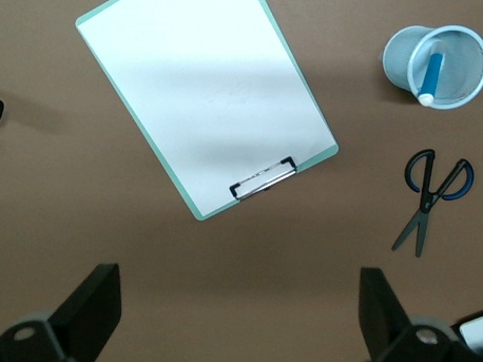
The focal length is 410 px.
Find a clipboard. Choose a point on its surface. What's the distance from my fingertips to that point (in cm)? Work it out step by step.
Where the fingertips would meet: at (243, 277), depth ≈ 16.4 cm
Clipboard: at (189, 46), depth ≈ 51.5 cm
Ahead = object depth − fingertip depth = 51.5 − 16.4 = 35.1 cm
Right of the fingertips ≈ -9.1 cm
Down from the fingertips ≈ -16.3 cm
Straight-line distance = √(ahead² + right² + down²) = √(35.1² + (-9.1)² + (-16.3)²) = 39.8 cm
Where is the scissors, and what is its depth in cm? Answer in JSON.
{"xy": [428, 197], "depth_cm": 57.1}
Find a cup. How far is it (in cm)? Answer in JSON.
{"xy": [440, 63], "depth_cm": 47.7}
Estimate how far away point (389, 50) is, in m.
0.51
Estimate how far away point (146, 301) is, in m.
0.60
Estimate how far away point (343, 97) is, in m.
0.54
